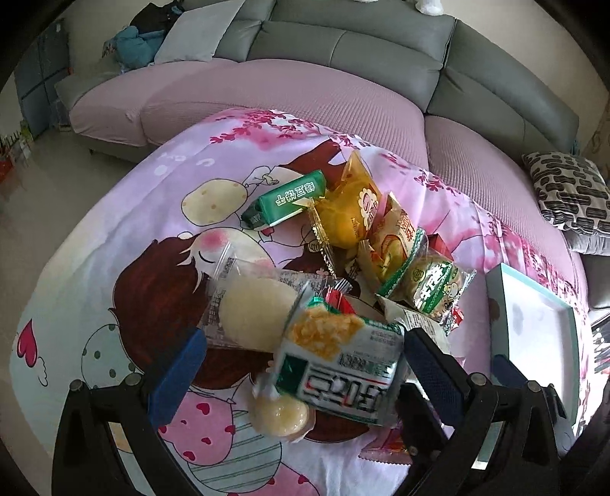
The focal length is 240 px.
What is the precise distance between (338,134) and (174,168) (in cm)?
24.1

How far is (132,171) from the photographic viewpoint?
0.227 metres

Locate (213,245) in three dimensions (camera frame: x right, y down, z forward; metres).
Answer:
(-0.079, -0.015, 0.193)

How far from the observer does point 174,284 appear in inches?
6.65

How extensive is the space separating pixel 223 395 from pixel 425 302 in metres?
0.168

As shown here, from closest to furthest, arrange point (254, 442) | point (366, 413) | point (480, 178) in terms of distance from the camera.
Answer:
point (366, 413)
point (254, 442)
point (480, 178)

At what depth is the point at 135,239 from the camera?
0.181 metres

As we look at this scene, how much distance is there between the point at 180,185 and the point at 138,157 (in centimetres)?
63.1

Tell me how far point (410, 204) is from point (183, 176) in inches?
10.80

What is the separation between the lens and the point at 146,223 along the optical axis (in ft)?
0.627

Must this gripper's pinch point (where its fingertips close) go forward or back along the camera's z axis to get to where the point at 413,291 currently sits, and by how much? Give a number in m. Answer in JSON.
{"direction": "forward", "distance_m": 0.039}

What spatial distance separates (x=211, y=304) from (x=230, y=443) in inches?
4.03

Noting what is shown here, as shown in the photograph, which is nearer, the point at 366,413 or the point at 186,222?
the point at 366,413

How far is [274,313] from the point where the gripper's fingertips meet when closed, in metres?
0.018

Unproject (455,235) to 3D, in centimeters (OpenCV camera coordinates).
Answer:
(20.0, -3.6, 26.1)

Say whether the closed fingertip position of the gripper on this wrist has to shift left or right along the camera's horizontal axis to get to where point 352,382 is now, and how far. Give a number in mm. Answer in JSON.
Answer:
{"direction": "right", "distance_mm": 23}

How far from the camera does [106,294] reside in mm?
148

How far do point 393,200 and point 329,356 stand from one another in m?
0.170

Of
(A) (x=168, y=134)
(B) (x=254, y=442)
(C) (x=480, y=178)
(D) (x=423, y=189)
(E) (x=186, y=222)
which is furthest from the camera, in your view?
(A) (x=168, y=134)

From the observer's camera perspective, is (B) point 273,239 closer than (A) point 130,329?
No

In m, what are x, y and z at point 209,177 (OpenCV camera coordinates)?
(-0.104, -0.093, 0.231)

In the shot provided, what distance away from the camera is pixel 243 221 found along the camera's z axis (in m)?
0.207

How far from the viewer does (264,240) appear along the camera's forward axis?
20.6cm

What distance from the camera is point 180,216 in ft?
0.657

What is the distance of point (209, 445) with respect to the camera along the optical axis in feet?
0.386

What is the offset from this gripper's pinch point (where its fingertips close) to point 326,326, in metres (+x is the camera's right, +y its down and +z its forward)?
(0.011, -0.005, -0.022)

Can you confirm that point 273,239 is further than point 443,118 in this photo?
No
